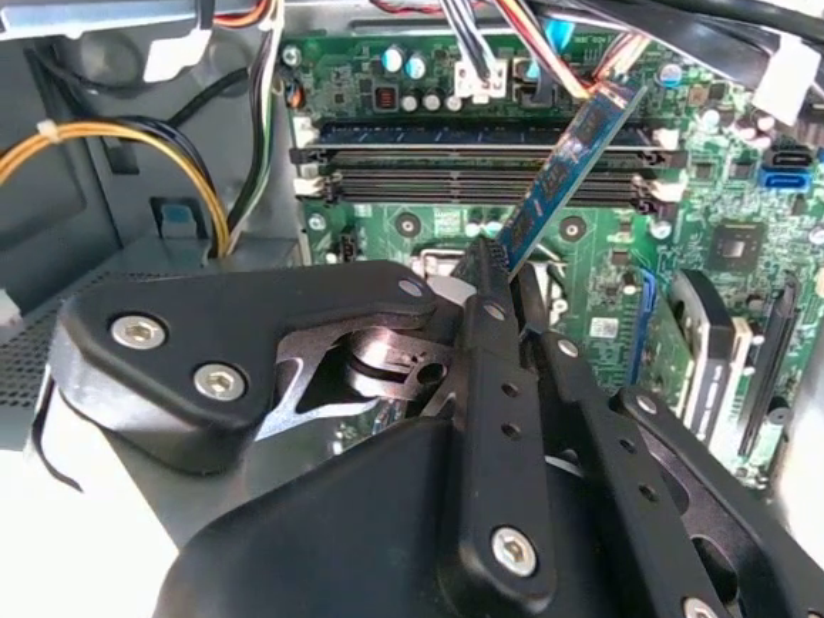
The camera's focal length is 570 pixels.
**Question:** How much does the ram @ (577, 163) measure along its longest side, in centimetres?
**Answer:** 5.5 centimetres, roughly.

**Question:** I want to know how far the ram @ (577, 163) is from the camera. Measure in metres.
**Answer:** Depth: 0.156 metres.

